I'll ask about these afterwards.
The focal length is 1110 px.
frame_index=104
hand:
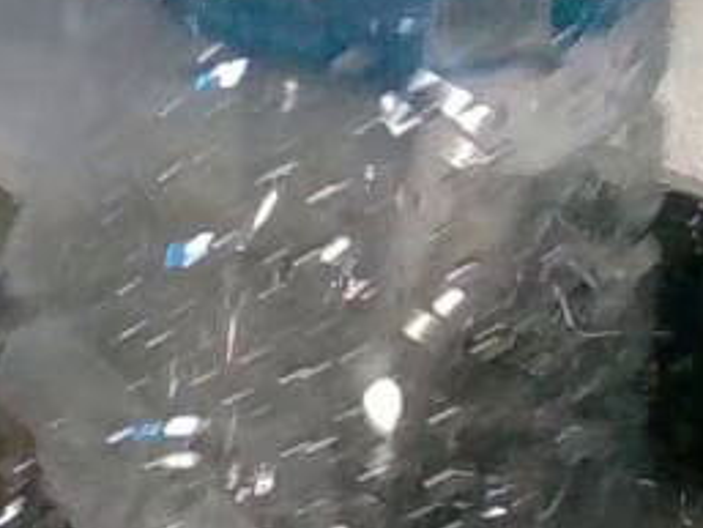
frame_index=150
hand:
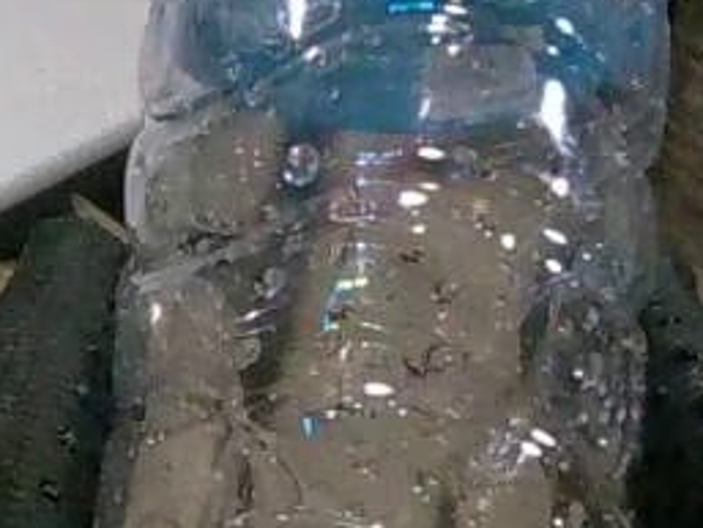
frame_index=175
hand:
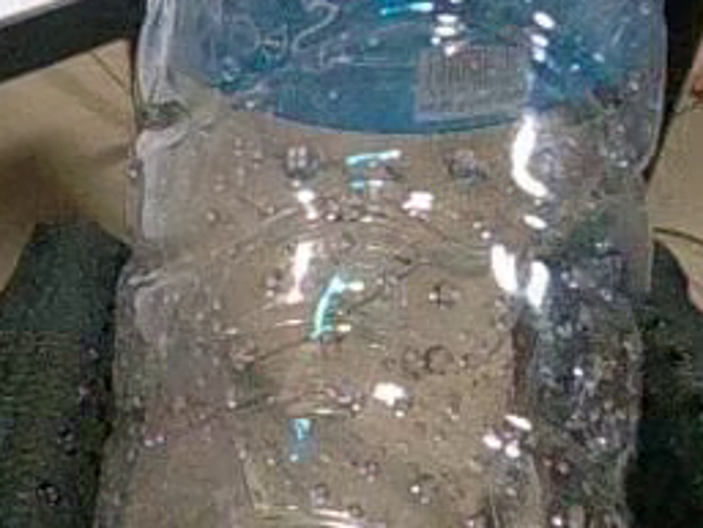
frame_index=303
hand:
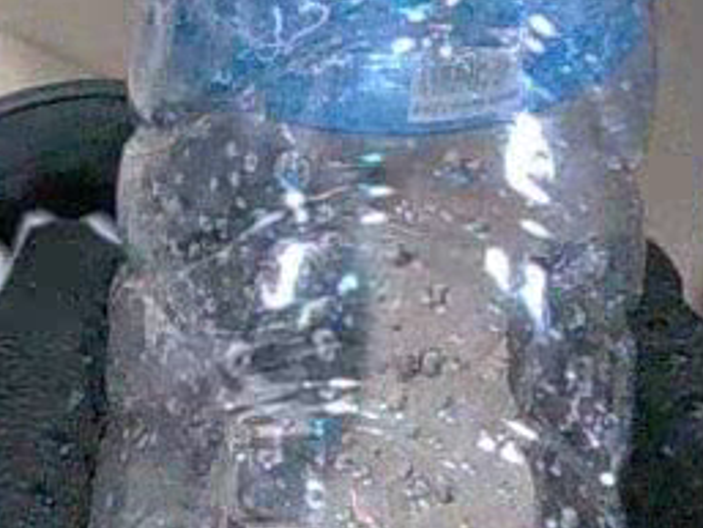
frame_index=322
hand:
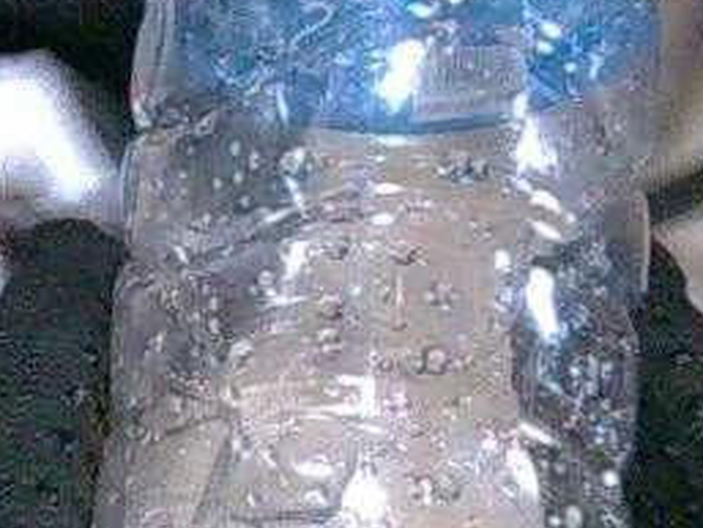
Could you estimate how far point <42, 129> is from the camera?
20.4 inches

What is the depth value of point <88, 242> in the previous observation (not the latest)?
3.4 inches

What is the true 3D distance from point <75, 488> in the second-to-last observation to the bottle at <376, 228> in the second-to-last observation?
1.0 inches

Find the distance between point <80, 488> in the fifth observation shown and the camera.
2.7 inches

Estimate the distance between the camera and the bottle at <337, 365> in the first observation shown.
3.0 inches

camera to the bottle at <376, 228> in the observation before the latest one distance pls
2.9 inches

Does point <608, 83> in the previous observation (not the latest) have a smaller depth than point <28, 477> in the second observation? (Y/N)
N

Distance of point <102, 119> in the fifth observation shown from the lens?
21.3 inches

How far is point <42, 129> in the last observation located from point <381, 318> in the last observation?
18.7 inches

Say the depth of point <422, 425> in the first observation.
3.0 inches

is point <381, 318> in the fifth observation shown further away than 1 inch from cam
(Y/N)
Y

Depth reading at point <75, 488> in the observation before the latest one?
2.6 inches

